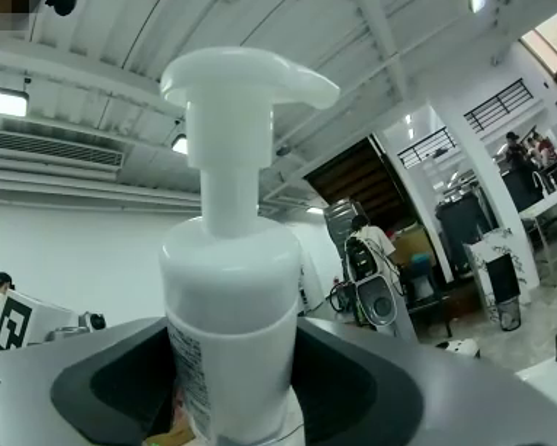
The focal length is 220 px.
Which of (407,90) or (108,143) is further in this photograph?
(407,90)

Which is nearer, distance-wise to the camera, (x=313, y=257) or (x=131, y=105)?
(x=131, y=105)

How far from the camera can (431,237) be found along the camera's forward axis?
8.361ft

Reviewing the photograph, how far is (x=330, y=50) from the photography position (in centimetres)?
175.7

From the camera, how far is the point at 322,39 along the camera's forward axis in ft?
5.318

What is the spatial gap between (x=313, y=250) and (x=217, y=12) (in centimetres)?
531.9

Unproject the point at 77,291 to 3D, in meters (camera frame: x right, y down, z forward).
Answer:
(-1.981, 0.743, 1.611)

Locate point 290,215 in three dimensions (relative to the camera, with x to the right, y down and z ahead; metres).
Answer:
(0.295, -0.178, 5.532)

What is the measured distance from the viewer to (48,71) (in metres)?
0.730

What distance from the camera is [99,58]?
0.996 m

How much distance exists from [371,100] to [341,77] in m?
0.784

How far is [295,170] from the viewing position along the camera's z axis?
384.0 cm

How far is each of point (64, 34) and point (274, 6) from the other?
58.98 inches

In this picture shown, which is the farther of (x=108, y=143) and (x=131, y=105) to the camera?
(x=108, y=143)

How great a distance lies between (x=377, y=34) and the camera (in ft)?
5.246

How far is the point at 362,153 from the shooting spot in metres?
3.527

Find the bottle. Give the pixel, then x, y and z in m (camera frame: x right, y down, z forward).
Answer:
[229,327], at (-0.013, 0.030, 0.058)

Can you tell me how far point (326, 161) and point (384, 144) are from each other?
1016 mm
